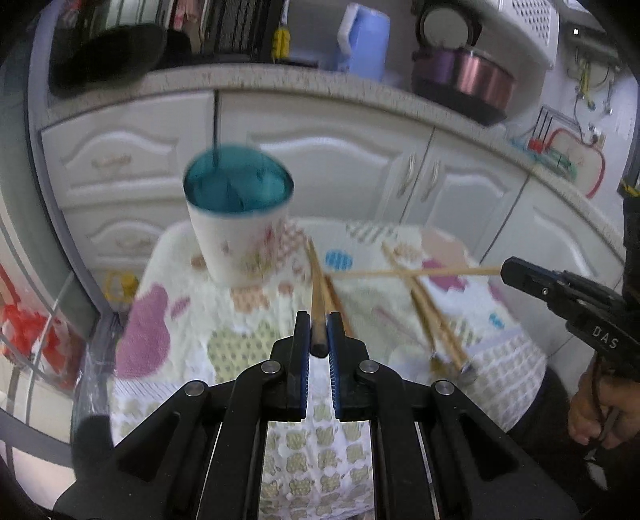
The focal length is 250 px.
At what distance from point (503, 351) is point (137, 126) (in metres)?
0.711

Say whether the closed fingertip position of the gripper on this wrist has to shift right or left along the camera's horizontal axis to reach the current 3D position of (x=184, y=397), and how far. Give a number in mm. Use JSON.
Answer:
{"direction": "left", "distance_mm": 41}

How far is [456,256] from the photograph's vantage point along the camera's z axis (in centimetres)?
43.1

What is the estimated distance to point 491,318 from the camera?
0.319m

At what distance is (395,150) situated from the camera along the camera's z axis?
18.17 inches

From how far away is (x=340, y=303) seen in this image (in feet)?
0.972

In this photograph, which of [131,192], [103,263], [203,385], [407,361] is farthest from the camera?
[103,263]

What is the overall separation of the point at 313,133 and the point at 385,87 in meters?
0.164

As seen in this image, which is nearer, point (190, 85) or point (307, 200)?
point (190, 85)

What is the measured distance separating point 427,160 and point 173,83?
0.535 metres

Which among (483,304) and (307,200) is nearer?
(483,304)

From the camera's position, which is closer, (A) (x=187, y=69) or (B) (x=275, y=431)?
(B) (x=275, y=431)

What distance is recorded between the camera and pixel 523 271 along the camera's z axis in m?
0.124

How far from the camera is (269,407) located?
0.067 metres

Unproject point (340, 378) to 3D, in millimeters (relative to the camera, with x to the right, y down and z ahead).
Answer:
(8, 39, 76)

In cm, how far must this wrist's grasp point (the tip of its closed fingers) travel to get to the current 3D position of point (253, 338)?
13.7

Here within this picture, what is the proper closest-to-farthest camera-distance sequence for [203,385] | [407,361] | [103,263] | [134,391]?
[203,385] < [134,391] < [407,361] < [103,263]

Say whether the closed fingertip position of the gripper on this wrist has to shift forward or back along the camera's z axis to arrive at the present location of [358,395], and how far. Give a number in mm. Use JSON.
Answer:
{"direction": "back", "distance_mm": 60}

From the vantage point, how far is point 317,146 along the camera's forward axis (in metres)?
0.436

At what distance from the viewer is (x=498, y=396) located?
0.696ft

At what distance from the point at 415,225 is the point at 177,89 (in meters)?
0.621

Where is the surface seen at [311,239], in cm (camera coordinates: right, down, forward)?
(-0.7, -3.5, 38.6)

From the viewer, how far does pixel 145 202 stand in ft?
1.377

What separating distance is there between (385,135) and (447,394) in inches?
19.12

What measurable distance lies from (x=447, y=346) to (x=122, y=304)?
0.630 meters

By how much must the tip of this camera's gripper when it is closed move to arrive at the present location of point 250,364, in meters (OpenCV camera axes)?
(-0.063, 0.065, 0.089)

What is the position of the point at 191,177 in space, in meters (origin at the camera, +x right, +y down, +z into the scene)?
(-0.136, -0.091, 0.235)
